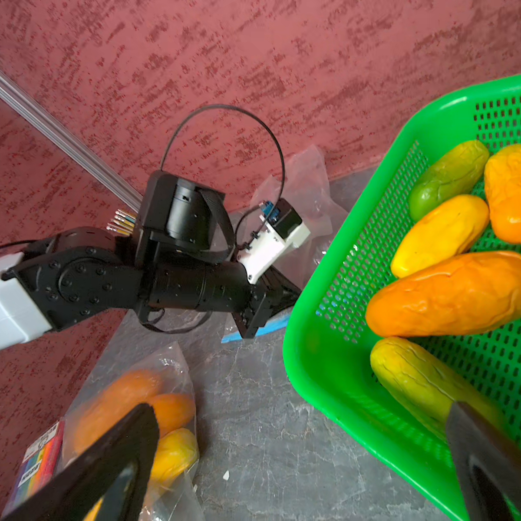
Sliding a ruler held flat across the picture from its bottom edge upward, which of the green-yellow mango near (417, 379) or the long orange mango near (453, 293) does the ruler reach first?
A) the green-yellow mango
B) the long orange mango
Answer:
A
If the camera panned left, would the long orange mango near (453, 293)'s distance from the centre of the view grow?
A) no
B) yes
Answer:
B
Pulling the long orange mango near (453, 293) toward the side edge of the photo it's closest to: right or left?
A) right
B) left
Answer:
A
